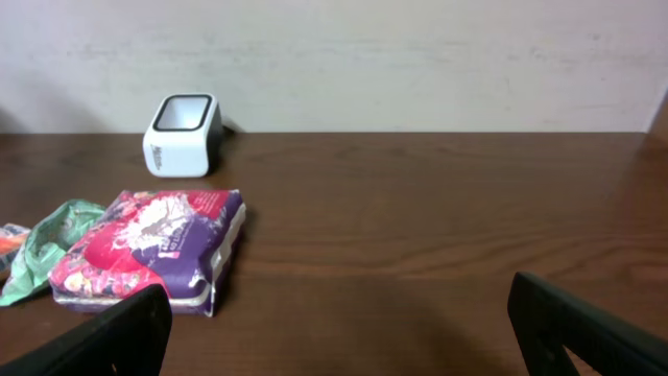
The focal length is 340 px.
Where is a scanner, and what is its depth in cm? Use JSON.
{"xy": [184, 133], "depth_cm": 45.1}
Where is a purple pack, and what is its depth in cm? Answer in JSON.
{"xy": [157, 245], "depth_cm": 27.0}
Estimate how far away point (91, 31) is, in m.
0.515
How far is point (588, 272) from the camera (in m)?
0.321
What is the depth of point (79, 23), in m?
0.510
